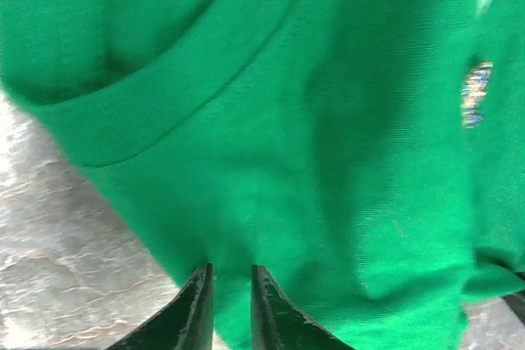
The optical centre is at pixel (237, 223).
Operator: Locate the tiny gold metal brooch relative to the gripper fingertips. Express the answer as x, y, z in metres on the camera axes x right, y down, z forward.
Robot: [0.085, -0.065, -0.002]
